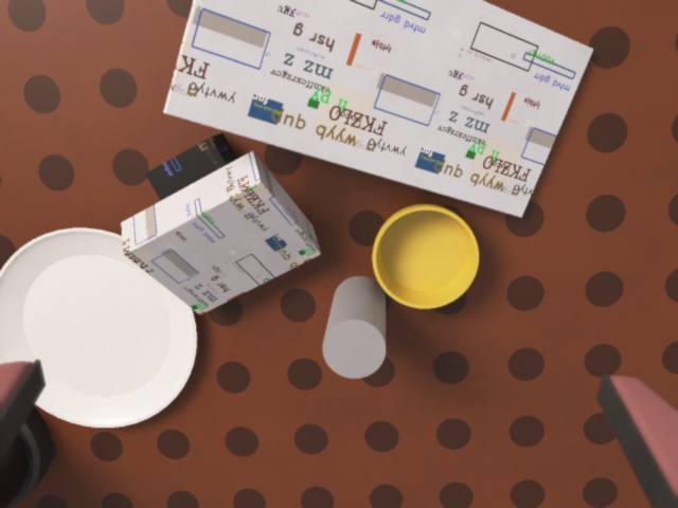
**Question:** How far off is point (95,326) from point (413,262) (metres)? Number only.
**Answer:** 0.208

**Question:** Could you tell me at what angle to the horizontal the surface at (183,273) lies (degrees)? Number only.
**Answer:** 39

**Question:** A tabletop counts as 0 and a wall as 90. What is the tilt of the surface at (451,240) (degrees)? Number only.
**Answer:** 0

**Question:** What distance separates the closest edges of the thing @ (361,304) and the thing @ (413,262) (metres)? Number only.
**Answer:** 0.005

